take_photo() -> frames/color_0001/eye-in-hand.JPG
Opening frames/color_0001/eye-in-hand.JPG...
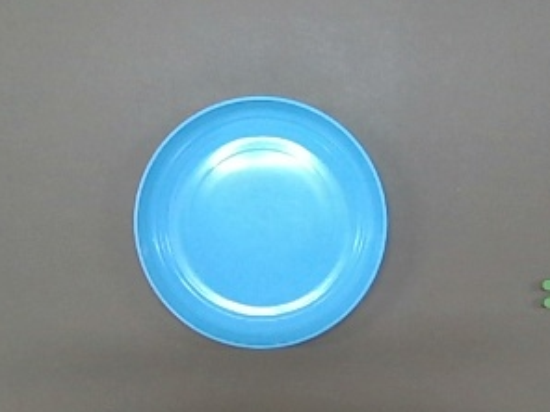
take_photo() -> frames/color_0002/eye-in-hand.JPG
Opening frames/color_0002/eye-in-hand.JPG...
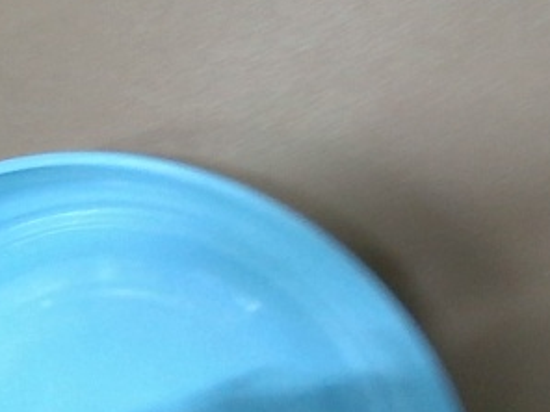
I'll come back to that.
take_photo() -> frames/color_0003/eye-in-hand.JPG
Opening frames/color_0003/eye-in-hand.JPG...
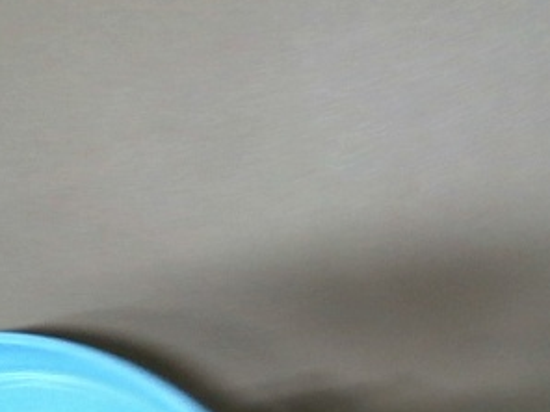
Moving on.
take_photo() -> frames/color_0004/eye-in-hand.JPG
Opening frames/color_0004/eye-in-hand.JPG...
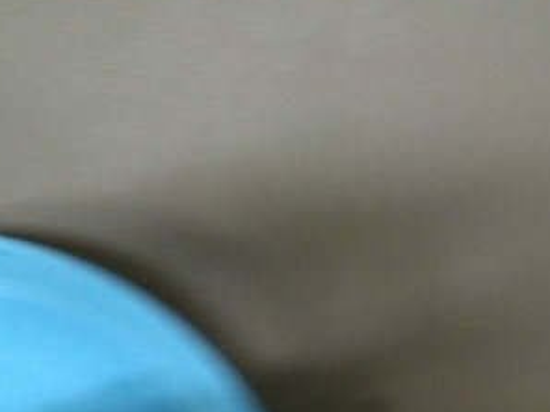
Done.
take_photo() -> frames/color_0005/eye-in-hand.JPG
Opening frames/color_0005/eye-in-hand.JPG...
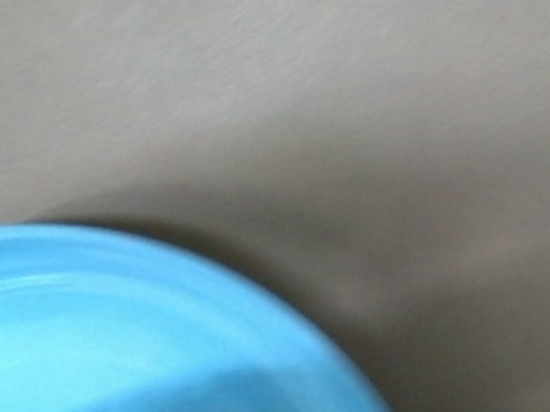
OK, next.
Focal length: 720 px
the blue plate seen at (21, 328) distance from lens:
8 inches
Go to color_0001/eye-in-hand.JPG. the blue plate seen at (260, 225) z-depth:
23 inches
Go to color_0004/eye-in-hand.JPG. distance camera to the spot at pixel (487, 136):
8 inches
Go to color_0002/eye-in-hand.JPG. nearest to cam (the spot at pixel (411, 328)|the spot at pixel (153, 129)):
the spot at pixel (411, 328)
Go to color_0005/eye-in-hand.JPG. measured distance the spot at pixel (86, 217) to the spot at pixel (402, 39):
4 inches
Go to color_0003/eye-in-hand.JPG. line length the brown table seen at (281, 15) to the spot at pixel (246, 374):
4 inches
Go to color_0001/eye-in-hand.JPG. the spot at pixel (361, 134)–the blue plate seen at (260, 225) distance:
4 inches
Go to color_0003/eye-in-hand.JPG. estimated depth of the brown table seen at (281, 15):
9 inches
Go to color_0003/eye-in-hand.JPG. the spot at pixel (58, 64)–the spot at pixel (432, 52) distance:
5 inches
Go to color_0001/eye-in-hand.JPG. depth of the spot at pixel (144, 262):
22 inches
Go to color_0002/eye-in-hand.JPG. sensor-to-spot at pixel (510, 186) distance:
8 inches
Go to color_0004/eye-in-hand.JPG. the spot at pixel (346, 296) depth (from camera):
8 inches
